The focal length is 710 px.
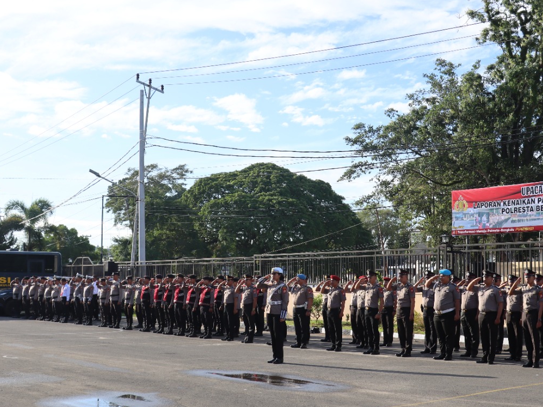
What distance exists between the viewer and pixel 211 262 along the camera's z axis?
1142 inches

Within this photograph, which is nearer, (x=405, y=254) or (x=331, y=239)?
(x=405, y=254)

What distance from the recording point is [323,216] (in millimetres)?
55064

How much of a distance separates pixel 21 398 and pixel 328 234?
4577 centimetres

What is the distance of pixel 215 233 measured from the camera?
54.3 meters

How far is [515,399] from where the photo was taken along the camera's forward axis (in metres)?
8.70

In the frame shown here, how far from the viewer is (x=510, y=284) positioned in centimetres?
1457

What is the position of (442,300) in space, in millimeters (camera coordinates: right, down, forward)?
(3394, 1939, 13861)

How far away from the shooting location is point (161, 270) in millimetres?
31270

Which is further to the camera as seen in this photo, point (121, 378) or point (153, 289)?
point (153, 289)

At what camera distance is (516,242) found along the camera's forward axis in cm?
1801

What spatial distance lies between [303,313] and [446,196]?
16019mm

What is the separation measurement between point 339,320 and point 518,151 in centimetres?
1675

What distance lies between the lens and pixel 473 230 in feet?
68.6

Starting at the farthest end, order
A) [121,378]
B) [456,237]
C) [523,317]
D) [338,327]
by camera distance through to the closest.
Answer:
1. [456,237]
2. [338,327]
3. [523,317]
4. [121,378]

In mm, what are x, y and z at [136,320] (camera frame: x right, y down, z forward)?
(-5343, 4680, 28582)

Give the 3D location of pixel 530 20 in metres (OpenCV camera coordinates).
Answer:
(10.94, -7.74, 29.45)

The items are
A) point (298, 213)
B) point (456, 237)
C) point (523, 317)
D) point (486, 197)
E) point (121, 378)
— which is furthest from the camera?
point (298, 213)

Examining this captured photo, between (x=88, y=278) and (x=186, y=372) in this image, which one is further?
(x=88, y=278)

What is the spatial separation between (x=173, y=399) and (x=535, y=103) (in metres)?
24.2

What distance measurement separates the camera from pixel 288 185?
181 feet

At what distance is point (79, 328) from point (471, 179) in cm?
1692

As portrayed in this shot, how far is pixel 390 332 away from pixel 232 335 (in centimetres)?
449
